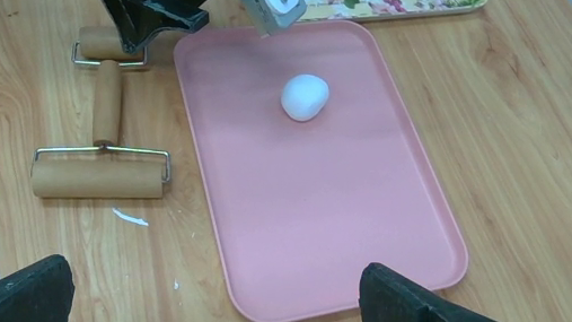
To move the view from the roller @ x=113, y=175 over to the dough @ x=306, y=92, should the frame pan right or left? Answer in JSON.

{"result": "right"}

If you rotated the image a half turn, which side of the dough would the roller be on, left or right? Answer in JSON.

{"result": "right"}

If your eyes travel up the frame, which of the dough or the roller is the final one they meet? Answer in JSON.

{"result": "the dough"}

